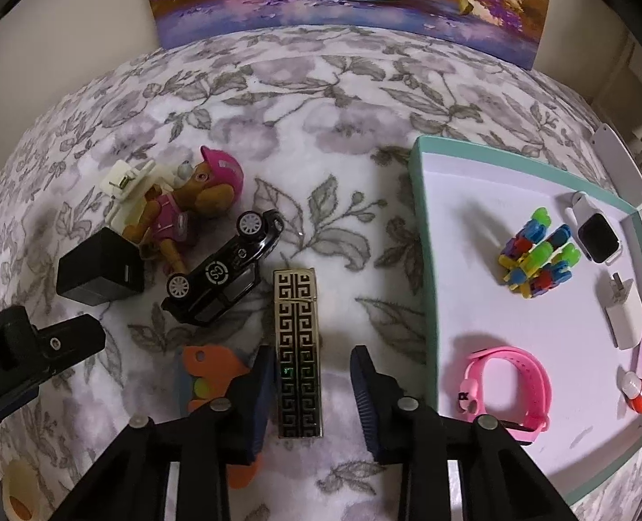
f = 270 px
the gold-and-black patterned lighter at (298, 328) z distance from camera ... 117 mm.
the teal-rimmed white tray at (425, 226) z distance from camera ... 124 mm.
the black charger block at (100, 273) z distance from camera ... 107 mm.
the black toy car at (222, 276) z distance from camera ... 116 mm.
the cream plastic toy at (122, 184) z distance from camera ... 124 mm.
point (190, 387) z distance from camera ... 105 mm.
